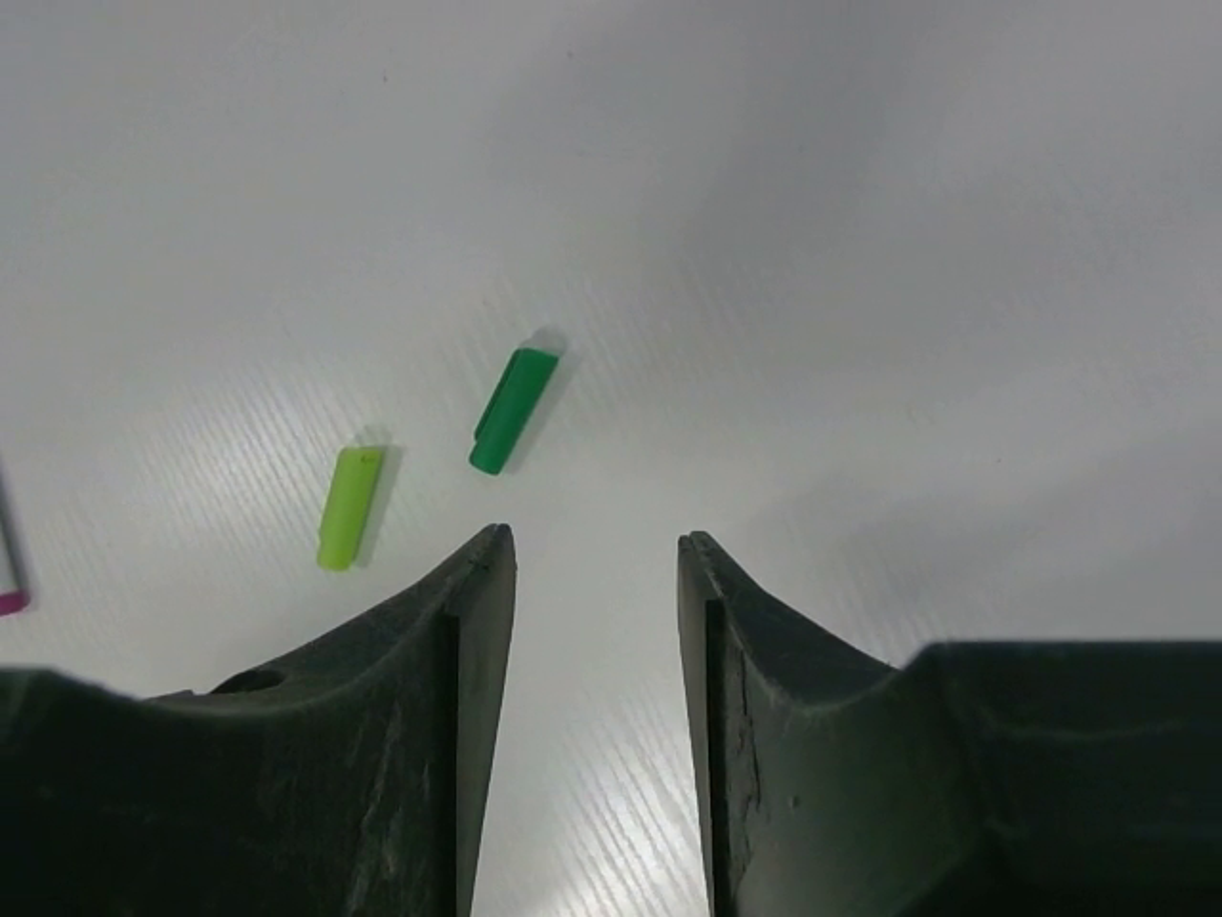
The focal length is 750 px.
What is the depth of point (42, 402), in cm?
26.6
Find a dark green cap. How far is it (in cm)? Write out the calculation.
Position in the image: (524, 381)
Endpoints: (479, 469), (539, 350)
Size in the image = sqrt((539 - 479)^2 + (469 - 350)^2) = 133 px
Physical size: about 4.1 cm
Depth = focal length * physical size / size in the image = 750 * 4.1 / 133 = 23.1 cm
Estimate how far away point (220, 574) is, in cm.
25.7
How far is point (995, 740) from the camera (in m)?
0.036
